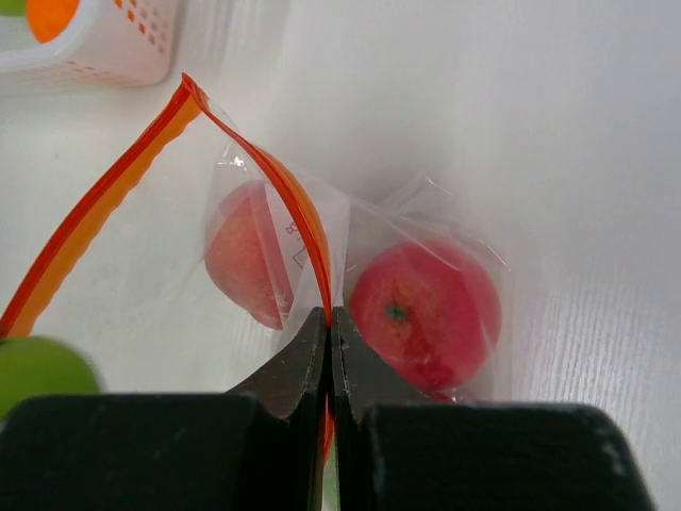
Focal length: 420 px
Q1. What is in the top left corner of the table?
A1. A white plastic basket

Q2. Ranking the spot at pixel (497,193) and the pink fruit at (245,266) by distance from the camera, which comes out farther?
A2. Between the pink fruit at (245,266) and the spot at pixel (497,193), the one that lies farther from the camera is the spot at pixel (497,193).

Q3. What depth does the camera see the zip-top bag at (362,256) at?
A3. The zip-top bag at (362,256) sits 259 mm from the camera.

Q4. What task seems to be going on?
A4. The gripper seems to be handling a clear bag by its edge, perhaps to pack or unpack fruit.

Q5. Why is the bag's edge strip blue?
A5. It isn't blue; it's orange.

